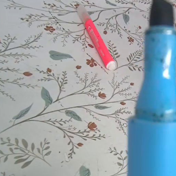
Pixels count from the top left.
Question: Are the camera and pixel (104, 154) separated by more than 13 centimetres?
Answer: Yes

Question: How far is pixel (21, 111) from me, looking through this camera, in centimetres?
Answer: 30.0 centimetres

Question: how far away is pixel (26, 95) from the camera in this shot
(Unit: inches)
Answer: 12.4 inches

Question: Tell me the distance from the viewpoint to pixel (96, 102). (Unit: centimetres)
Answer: 33.1 centimetres

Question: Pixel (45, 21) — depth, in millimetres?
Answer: 416 millimetres

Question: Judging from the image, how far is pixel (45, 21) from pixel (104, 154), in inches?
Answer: 9.1 inches

